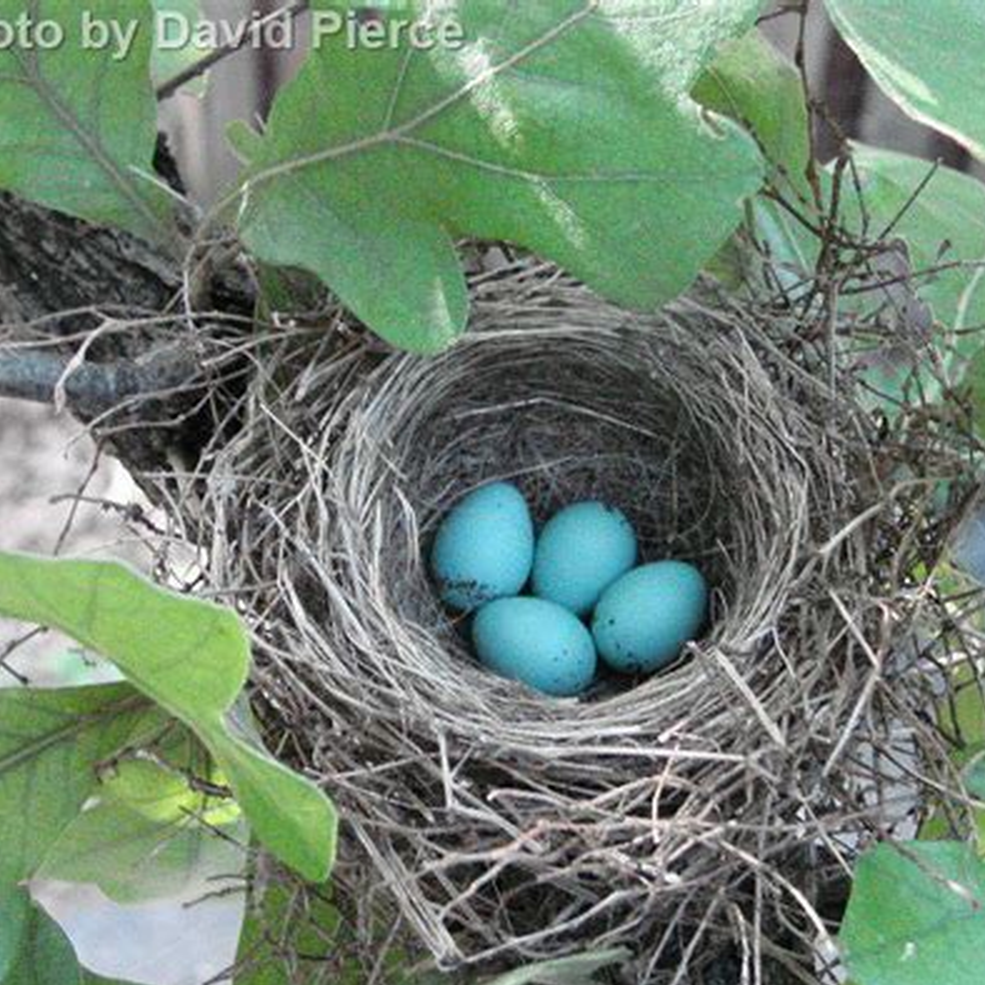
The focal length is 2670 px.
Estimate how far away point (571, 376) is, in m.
0.551
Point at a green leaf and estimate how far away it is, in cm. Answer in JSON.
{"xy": [153, 831], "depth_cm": 49.9}
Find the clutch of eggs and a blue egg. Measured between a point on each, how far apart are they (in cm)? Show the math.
Clutch of eggs: pixel (563, 591), depth ≈ 57.5 cm
Blue egg: pixel (483, 548), depth ≈ 55.5 cm
Difference in the image plane ≈ 2.0 cm
Depth difference = 57.5 - 55.5 = 2.0 cm
Total distance = sqrt(difference in the image plane^2 + depth difference^2) = sqrt(2.0^2 + 2.0^2) = 2.8 cm
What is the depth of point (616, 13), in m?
0.413
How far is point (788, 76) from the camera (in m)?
0.451
